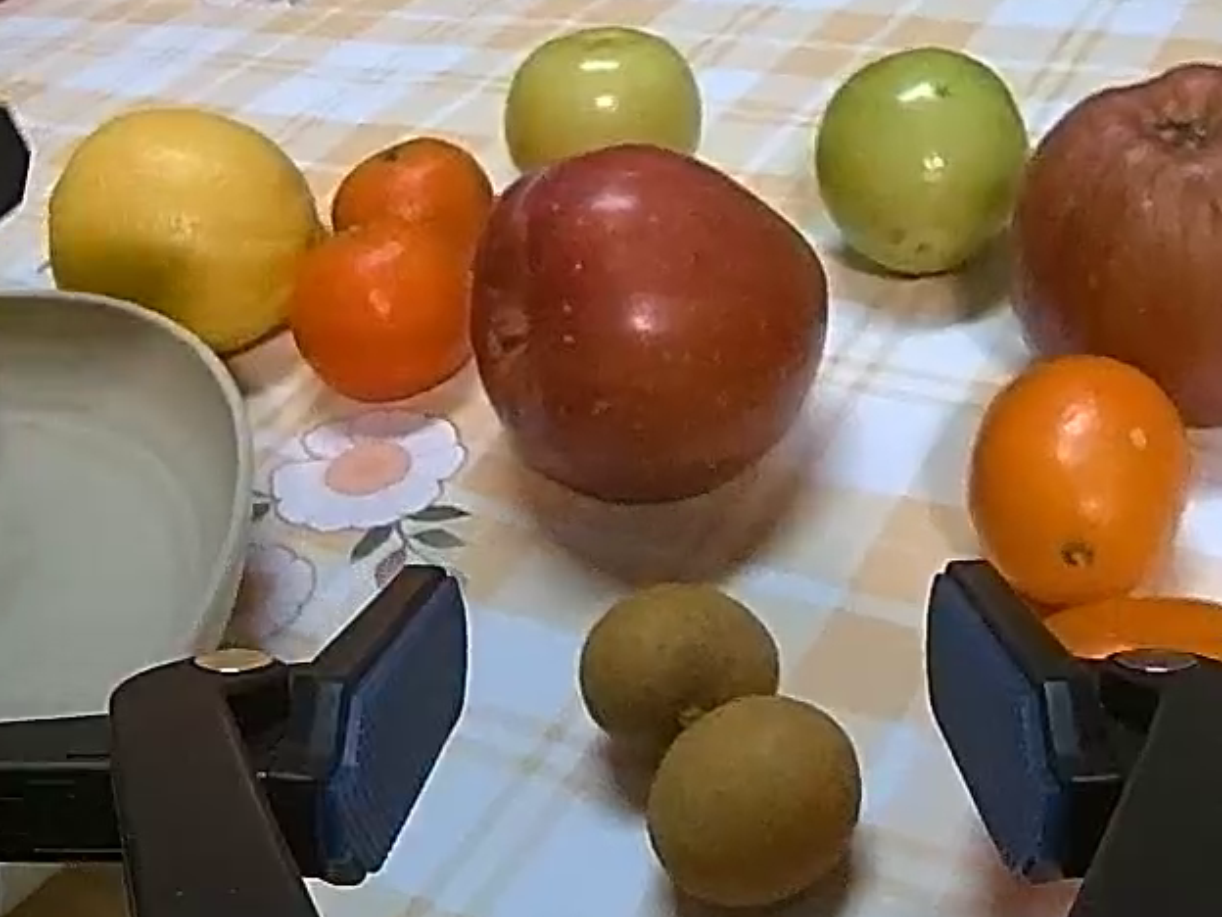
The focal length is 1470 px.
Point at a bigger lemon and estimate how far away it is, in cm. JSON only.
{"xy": [181, 212], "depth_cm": 30.0}
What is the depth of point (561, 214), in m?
0.243
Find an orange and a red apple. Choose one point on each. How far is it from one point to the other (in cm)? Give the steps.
Orange: at (1083, 441), depth: about 20.9 cm
Red apple: at (649, 318), depth: about 23.1 cm
Difference in the image plane: about 6.7 cm
Depth difference = 23.1 - 20.9 = 2.2 cm
Total distance = sqrt(difference in the image plane^2 + depth difference^2) = sqrt(6.7^2 + 2.2^2) = 7.1 cm
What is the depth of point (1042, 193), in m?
0.250
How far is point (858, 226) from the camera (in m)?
0.300
